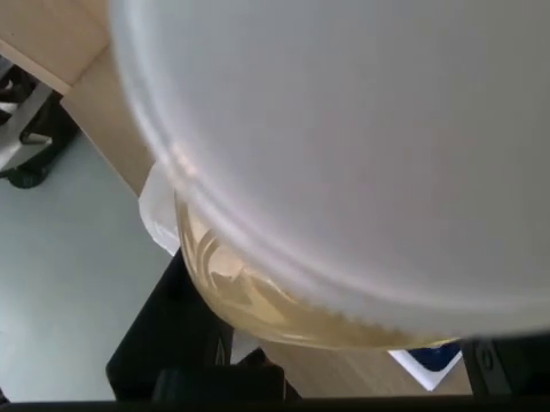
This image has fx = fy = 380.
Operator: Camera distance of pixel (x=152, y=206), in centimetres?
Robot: 42 cm
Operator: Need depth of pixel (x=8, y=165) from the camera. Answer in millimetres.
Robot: 1656 mm
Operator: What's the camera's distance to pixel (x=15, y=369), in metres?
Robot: 1.48 m
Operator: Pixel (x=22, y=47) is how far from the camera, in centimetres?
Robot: 61 cm
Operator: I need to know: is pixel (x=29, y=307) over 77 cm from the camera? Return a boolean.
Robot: true
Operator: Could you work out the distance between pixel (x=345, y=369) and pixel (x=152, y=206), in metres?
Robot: 0.26 m
